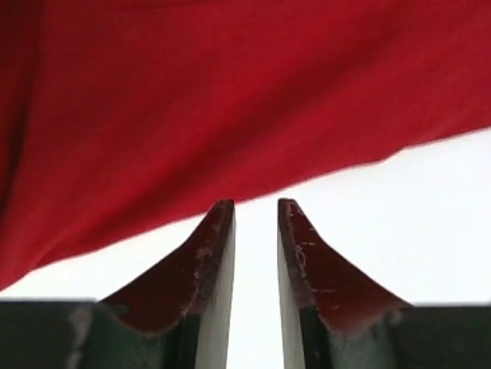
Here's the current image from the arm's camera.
| left or right the cloth at pixel <108, 30> | left |
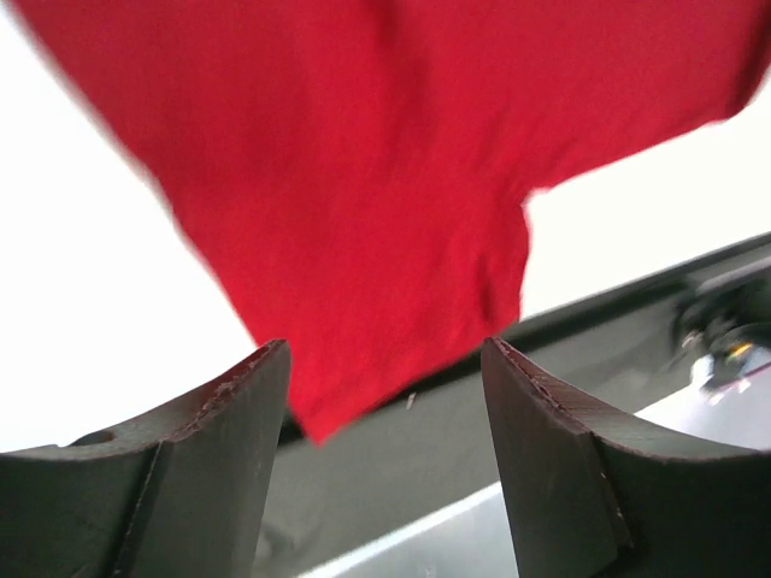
| left or right the cloth at pixel <346, 151> | left |
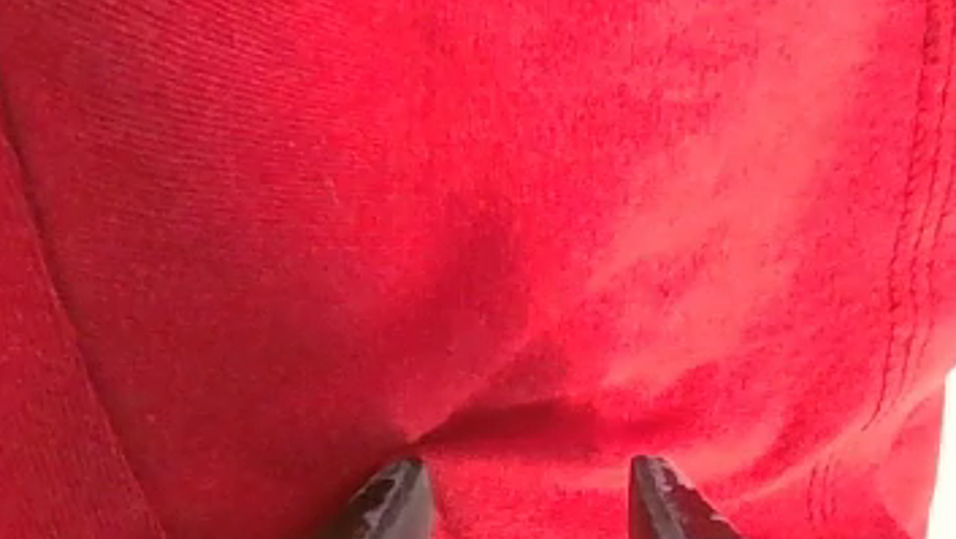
| left or right the cloth at pixel <201, 104> | left |
